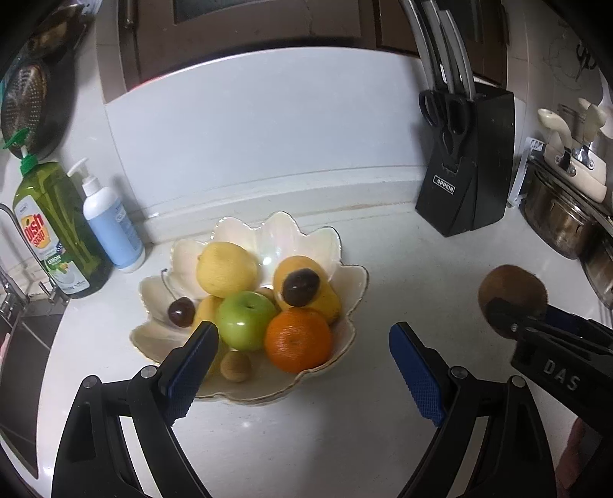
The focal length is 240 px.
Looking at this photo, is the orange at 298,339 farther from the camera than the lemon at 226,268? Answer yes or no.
No
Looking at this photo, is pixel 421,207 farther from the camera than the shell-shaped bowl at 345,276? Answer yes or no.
Yes
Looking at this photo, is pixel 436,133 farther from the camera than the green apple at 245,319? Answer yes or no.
Yes
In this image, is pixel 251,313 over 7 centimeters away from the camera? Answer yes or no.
Yes
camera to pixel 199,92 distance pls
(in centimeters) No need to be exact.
Close to 22 centimeters.
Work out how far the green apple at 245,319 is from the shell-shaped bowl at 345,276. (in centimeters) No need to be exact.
About 9 centimeters apart.
